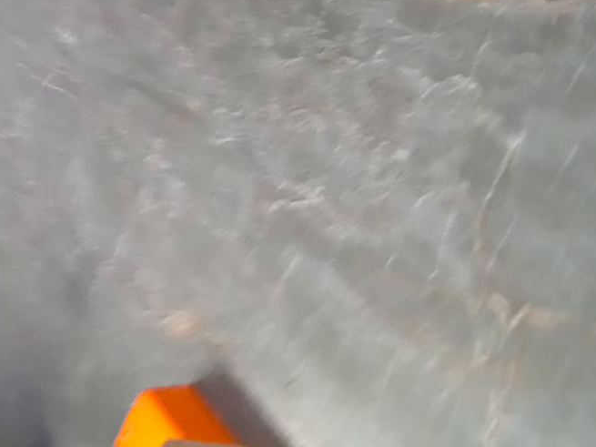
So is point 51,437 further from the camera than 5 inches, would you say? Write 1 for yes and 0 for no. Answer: 1
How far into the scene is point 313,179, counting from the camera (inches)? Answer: Depth: 10 inches.
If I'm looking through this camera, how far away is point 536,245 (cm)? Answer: Approximately 20 centimeters.
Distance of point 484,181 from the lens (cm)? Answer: The camera is 21 centimeters from point 484,181.
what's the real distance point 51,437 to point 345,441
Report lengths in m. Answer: Close to 0.19 meters.
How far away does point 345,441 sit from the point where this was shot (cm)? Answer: The camera is 23 centimeters from point 345,441.
